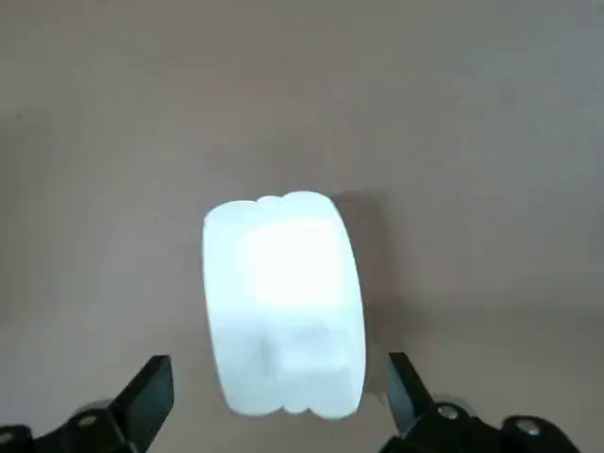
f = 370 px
<question>In this image, is the box located at <283, 303> less than 6 cm from the tips of the fingers?</question>
<answer>No</answer>
